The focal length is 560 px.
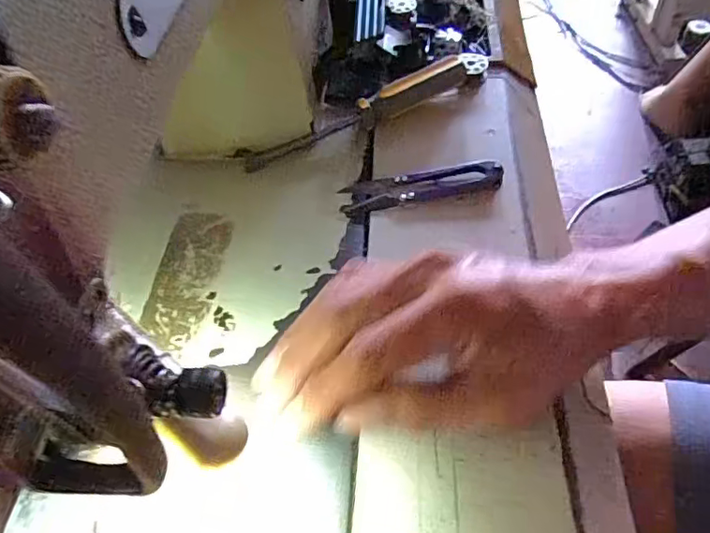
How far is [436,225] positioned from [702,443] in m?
0.253

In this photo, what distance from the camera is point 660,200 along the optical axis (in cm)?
134.4

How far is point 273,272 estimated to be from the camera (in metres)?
0.323

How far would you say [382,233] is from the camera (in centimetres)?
33.7

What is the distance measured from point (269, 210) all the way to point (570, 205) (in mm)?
1198

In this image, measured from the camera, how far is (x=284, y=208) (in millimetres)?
355

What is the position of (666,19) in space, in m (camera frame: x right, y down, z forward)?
(0.964, -0.768, 1.697)

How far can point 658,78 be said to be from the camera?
1.678m

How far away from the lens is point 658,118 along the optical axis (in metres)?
1.501

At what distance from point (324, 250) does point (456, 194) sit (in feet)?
0.295

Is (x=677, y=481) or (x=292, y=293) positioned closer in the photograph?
(x=292, y=293)

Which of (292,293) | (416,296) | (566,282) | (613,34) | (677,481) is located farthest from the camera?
(613,34)

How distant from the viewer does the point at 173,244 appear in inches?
13.35

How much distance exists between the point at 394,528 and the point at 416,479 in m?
0.022

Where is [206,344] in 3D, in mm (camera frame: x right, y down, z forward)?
(-78, 40, 294)

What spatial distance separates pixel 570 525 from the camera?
23.2cm

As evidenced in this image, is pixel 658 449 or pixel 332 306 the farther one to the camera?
pixel 658 449

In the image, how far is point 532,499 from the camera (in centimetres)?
23.9

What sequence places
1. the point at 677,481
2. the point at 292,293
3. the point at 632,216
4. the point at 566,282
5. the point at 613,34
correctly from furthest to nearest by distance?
the point at 613,34
the point at 632,216
the point at 677,481
the point at 292,293
the point at 566,282

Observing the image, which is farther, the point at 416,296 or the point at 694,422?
the point at 694,422

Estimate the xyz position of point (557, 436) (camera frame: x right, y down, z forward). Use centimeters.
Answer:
(9.0, 7.5, 24.9)

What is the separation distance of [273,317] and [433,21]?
0.990 ft

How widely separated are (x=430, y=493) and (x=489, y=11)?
15.39 inches
